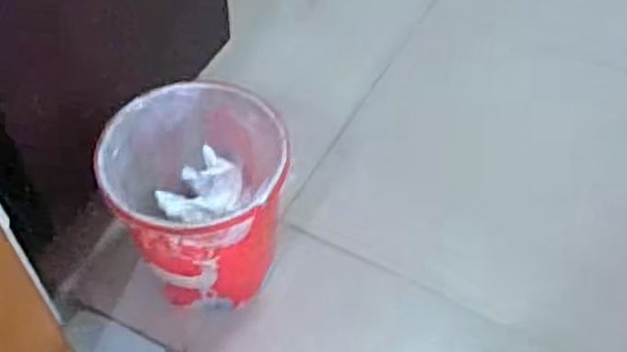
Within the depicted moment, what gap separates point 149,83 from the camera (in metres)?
1.02

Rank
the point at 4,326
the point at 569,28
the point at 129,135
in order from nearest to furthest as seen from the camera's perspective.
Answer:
the point at 4,326
the point at 129,135
the point at 569,28

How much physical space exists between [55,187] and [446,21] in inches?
34.68

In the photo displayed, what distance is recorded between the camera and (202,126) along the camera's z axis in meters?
1.03

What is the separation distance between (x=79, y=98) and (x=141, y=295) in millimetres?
308

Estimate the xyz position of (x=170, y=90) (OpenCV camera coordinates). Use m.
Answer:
(-0.195, -0.117, 1.002)

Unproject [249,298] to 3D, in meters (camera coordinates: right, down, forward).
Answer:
(-0.092, 0.175, 1.047)

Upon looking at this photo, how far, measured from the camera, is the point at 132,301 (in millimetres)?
1055

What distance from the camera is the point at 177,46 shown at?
3.480 ft

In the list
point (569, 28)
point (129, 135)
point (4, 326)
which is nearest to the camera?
point (4, 326)

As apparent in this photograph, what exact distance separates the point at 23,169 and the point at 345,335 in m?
0.48

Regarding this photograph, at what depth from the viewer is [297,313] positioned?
1037mm

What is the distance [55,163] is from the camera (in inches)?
36.00

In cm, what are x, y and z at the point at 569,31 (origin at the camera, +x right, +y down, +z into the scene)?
(50.0, -28.4, 148.1)

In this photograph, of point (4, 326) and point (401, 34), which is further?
point (401, 34)

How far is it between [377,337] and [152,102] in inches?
17.51

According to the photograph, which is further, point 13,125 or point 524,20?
point 524,20

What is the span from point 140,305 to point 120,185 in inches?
7.22

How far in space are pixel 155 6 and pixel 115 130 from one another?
175 mm

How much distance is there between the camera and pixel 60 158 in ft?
3.02

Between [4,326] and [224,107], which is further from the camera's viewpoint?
[224,107]

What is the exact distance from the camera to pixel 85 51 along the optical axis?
901mm

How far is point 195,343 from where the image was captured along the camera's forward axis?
102.8 cm
